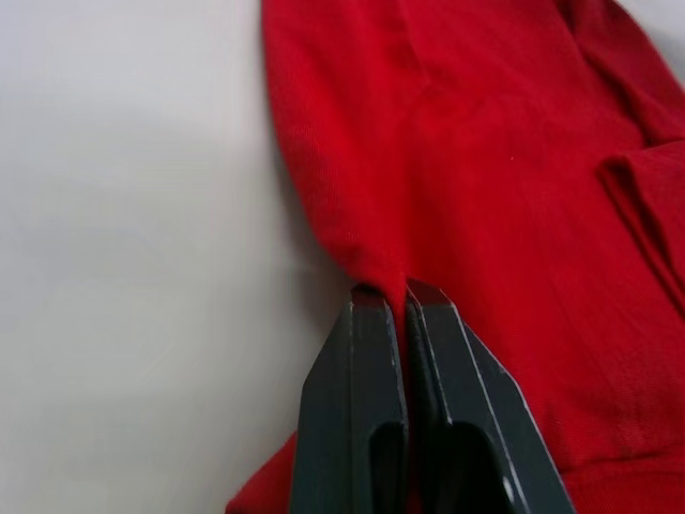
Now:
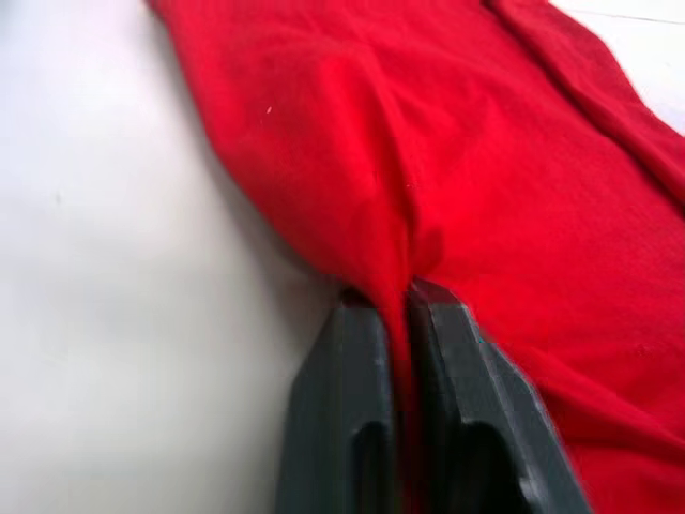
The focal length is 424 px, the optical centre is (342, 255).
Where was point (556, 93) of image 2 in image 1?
out of view
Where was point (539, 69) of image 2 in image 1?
out of view
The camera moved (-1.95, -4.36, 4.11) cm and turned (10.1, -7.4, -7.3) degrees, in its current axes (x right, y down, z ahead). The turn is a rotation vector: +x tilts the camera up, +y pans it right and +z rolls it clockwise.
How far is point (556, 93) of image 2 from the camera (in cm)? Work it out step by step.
Same point in image 1: out of view, so can't triangulate
Depth ≈ 19.0 cm
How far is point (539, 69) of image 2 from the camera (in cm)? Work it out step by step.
Same point in image 1: out of view, so can't triangulate
Depth ≈ 20.2 cm
